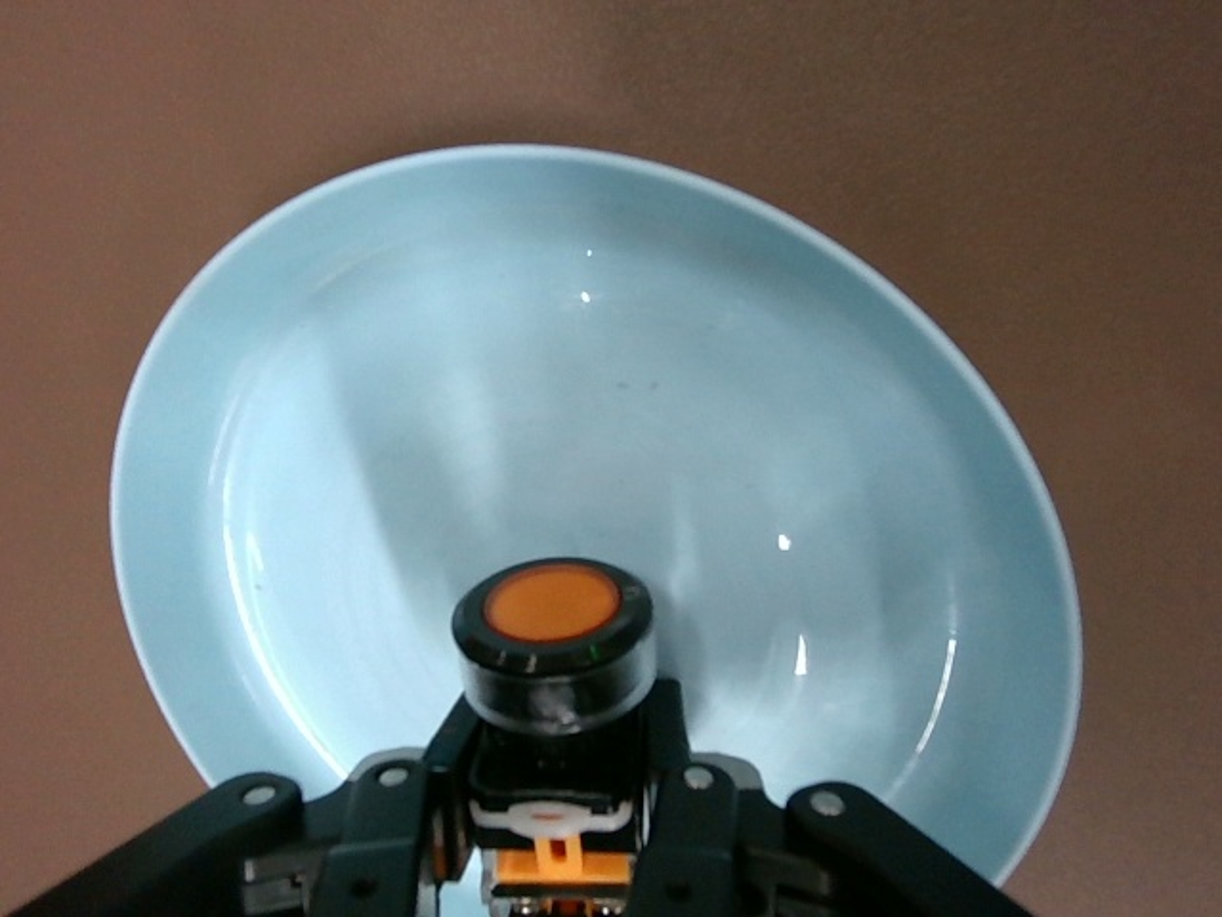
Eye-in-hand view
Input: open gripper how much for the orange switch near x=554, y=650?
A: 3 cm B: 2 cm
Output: A
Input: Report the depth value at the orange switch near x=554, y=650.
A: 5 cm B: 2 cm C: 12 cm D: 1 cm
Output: C
